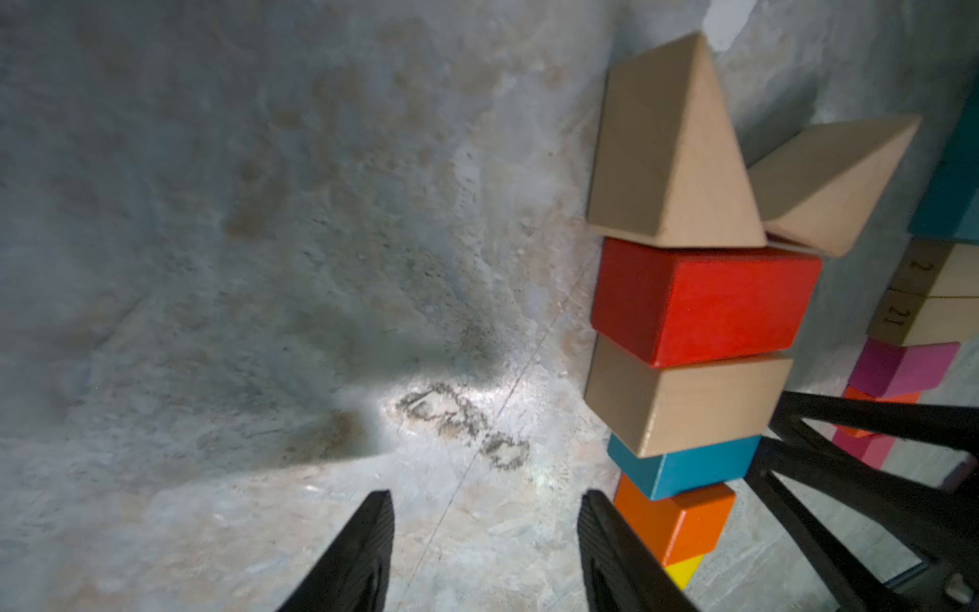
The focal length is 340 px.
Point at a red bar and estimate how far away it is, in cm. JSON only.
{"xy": [705, 302], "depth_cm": 9.3}
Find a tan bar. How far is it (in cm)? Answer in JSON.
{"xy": [684, 402], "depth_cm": 10.3}
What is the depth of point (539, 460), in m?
0.132
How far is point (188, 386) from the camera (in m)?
0.084
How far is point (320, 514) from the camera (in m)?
0.108
